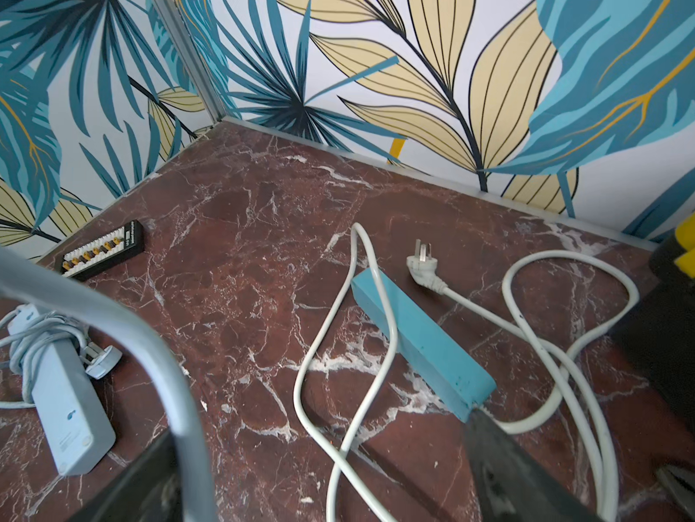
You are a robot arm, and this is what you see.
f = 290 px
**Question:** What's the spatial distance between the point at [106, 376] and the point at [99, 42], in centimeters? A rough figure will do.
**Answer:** Approx. 58 cm.

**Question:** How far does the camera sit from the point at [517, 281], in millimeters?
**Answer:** Approx. 349 mm.

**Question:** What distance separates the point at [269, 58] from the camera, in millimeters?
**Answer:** Approx. 532 mm.

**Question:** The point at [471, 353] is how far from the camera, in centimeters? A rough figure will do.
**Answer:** Approx. 31 cm.

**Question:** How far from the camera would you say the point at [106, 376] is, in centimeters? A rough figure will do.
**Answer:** Approx. 35 cm.

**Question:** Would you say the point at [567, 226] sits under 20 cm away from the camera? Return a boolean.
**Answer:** False

